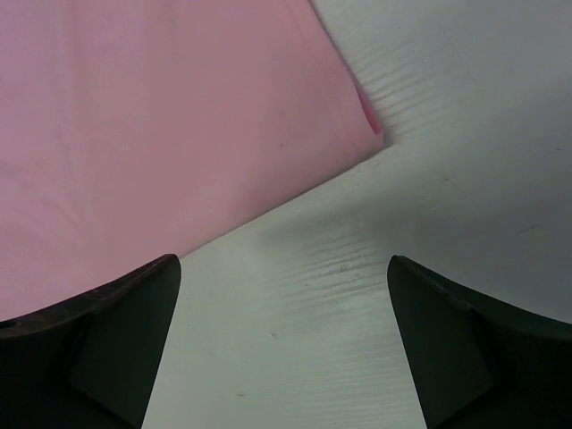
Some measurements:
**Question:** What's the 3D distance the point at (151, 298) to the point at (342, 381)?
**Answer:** 0.128 metres.

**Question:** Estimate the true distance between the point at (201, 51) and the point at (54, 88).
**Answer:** 0.126 metres.

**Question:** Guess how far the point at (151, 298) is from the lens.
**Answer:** 0.118 metres.

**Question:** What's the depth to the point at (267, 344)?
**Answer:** 0.213 metres.

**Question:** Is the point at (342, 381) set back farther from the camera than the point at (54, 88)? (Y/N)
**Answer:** N.

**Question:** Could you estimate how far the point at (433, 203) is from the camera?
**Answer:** 0.154 metres.

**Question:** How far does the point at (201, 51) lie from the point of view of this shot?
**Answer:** 0.185 metres.

